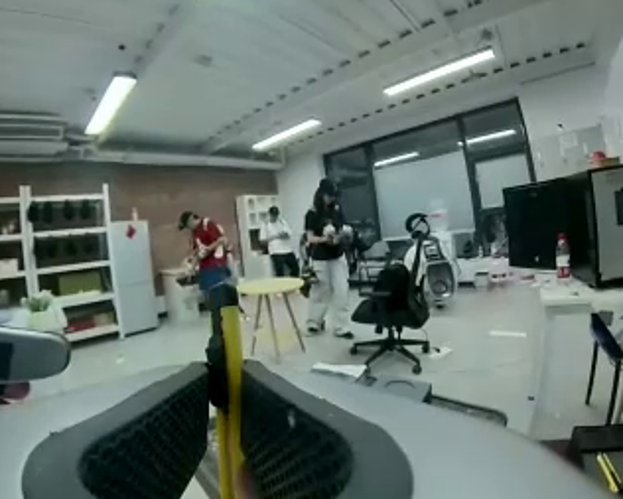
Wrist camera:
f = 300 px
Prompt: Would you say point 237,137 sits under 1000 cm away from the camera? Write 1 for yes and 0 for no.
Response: 1

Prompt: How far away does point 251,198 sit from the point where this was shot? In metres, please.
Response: Roughly 5.452 m from the viewpoint.

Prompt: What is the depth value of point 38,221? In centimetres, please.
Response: 243.1 cm from the camera.

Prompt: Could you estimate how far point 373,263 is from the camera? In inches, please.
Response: Its depth is about 204.7 in.

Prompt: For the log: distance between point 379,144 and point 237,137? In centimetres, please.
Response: The distance is about 245.7 cm.

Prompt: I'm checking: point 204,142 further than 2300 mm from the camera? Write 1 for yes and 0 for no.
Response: 1

